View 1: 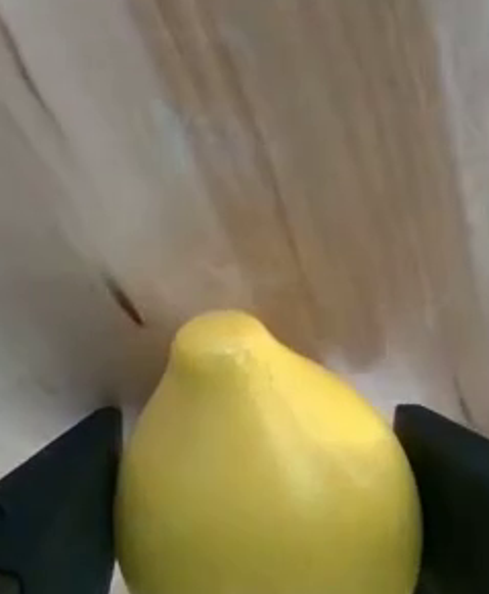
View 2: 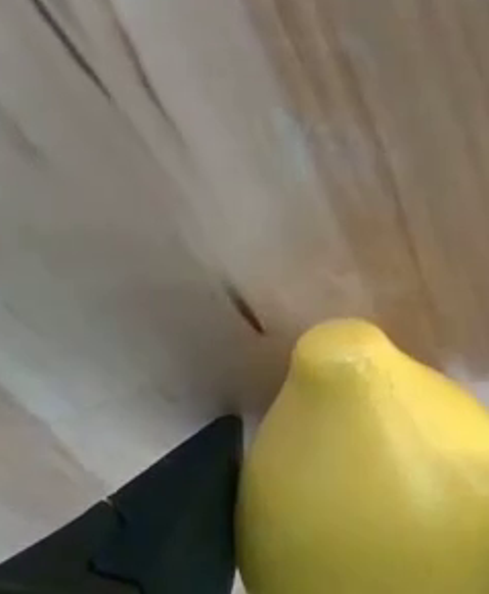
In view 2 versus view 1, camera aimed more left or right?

left

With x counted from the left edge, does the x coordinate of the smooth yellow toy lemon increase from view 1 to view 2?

yes

